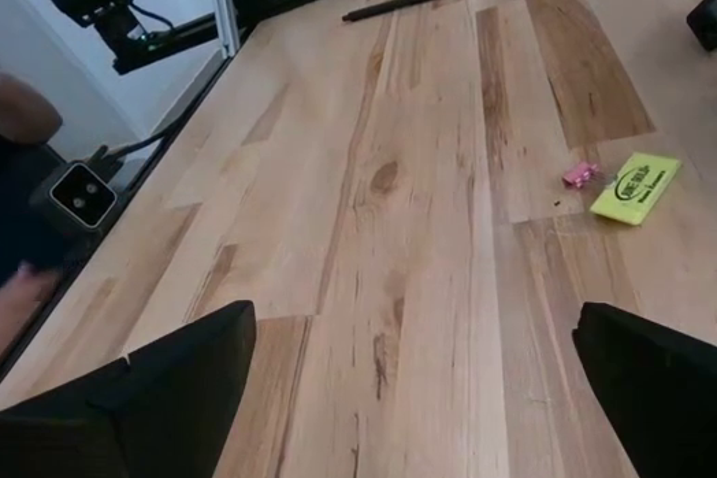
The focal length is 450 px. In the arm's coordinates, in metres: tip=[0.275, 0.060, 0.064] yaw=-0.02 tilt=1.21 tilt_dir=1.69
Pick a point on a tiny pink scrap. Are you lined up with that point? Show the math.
Tiny pink scrap: pixel (586, 170)
Going straight down, the gripper lands at: (483, 444)
Gap right in the picture ≈ 0.076 m
Gap up in the picture ≈ 0.123 m
Picture right, in the arm's axes = (cos(yaw), sin(yaw)) = (cos(-0.02), sin(-0.02)) = (1.000, -0.020)
Picture up, in the arm's axes = (-sin(yaw), cos(yaw)) = (0.020, 1.000)
Move = gap right · picture right + gap up · picture up = 0.076 · (1.000, -0.020) + 0.123 · (0.020, 1.000) = (0.078, 0.121) m
Goal = tip + move = (0.275, 0.060) + (0.078, 0.121) = (0.353, 0.181) m
Distance to move = √(0.078² + 0.121²) = 0.144 m
Lined up (within 0.02 m)? 0.144 ≥ 0.02, so no
